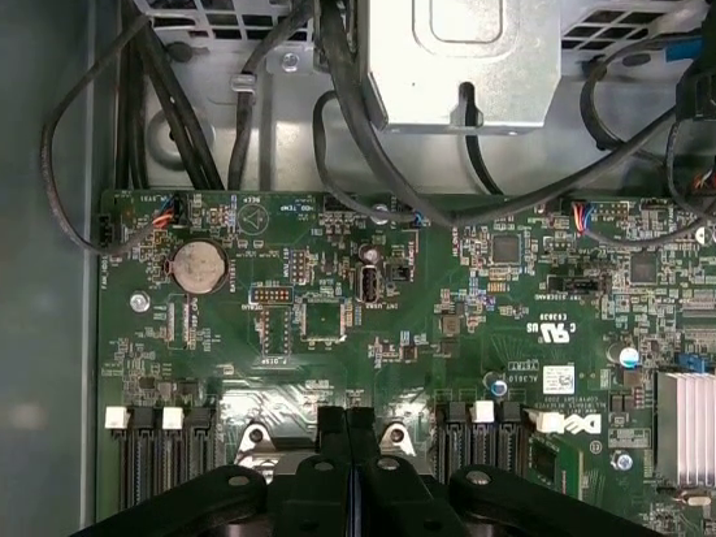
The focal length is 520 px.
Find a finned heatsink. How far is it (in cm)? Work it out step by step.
Pixel: (697, 412)
Edges: (695, 373), (695, 486)
Size in the image = 486 - 373 = 113 px
Physical size ~ 4.5 cm
Distance from the camera = focal length * physical size / size in the image = 520 * 4.5 / 113 = 20.7 cm
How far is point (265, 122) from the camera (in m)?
0.22
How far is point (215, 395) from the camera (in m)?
0.20
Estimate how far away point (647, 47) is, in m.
0.20
